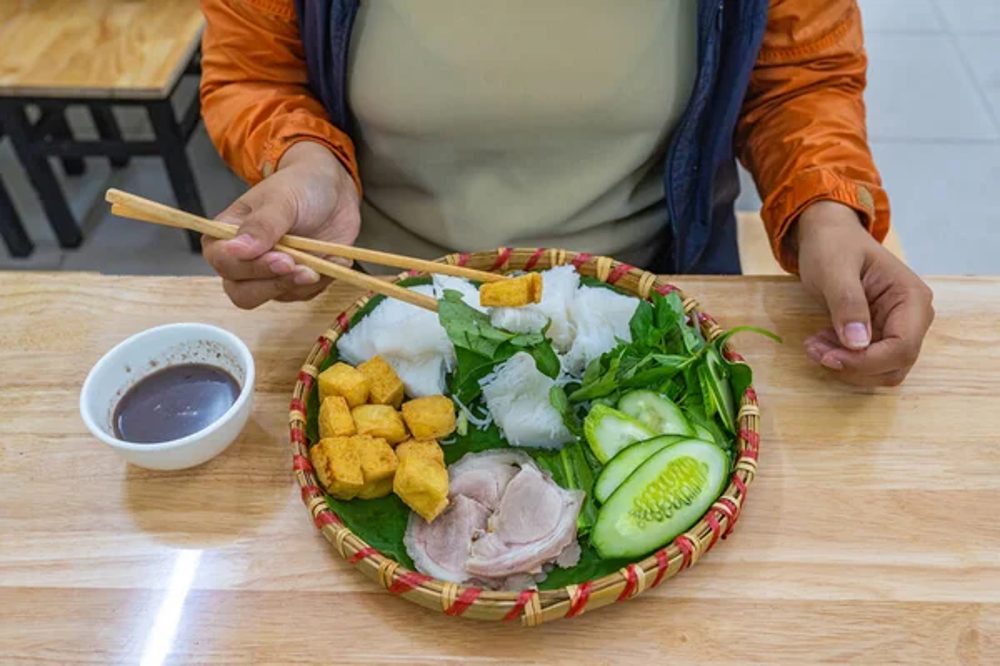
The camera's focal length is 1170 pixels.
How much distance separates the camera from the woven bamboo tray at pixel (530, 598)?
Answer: 62.6 centimetres
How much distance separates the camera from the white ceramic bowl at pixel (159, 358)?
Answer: 74.9 centimetres
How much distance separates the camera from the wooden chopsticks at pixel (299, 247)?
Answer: 75.8 centimetres
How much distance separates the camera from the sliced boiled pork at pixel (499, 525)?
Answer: 67.9 centimetres
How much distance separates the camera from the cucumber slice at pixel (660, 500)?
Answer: 66.0 centimetres
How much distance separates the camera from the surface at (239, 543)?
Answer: 69.1 centimetres
